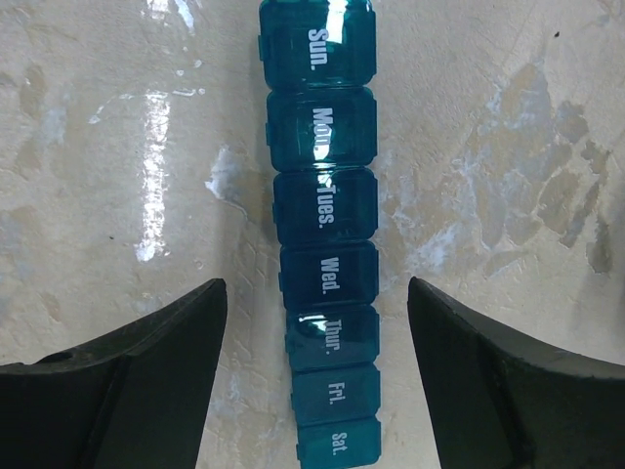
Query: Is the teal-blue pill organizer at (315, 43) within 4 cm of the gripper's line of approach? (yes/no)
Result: no
